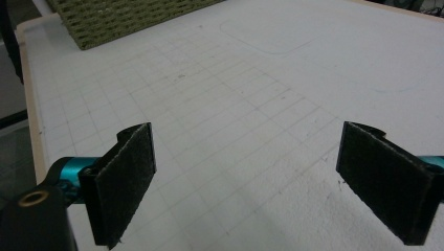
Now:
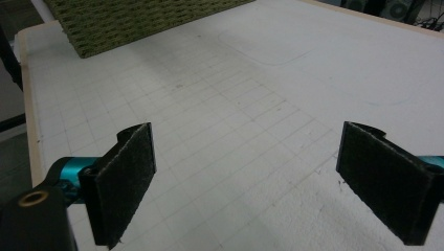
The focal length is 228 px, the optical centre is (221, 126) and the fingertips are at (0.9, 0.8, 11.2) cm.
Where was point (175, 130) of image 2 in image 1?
[178, 120]
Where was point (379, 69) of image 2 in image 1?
[385, 56]
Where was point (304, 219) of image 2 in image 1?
[311, 206]
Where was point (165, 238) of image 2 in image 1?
[171, 227]
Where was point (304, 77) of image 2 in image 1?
[308, 66]
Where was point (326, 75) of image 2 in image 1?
[330, 63]
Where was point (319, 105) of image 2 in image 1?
[325, 93]
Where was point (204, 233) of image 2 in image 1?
[210, 221]
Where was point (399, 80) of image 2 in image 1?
[405, 66]
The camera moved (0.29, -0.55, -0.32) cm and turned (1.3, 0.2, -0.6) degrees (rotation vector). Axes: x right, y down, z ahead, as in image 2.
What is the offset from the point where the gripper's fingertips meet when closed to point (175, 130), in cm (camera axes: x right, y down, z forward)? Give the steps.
In image 1: (178, 120)
Lens distortion: small
Without the rotation = (178, 120) rotated by (-1.3, -0.2, 0.6) degrees = (177, 125)
Shift in y = 125 - 130 = -5 px, too small to triangulate
Depth ≈ 23.3 cm
Right of the camera = (x - centre x) · depth / focal length = (175 - 221) · 23.3 / 228 = -4.7 cm
Down from the camera = (y - centre y) · depth / focal length = (130 - 126) · 23.3 / 228 = 0.4 cm
Offset = (right, down, depth) - fingertips = (-4.7, 0.4, 23.3) - (0.9, 0.8, 11.2) = (-5.6, -0.4, 12.1) cm
Between the fingers? no
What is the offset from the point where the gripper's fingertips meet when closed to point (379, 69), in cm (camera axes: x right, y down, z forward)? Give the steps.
In image 1: (385, 56)
Lens distortion: small
Without the rotation = (385, 56) rotated by (-1.3, -0.2, 0.6) degrees = (383, 63)
Shift in y = 63 - 69 = -6 px, too small to triangulate
Depth ≈ 27.6 cm
Right of the camera ≈ 19.4 cm
Down from the camera ≈ -6.9 cm
Offset = (right, down, depth) - fingertips = (19.4, -6.9, 27.6) - (0.9, 0.8, 11.2) = (18.5, -7.7, 16.4) cm
Between the fingers? no
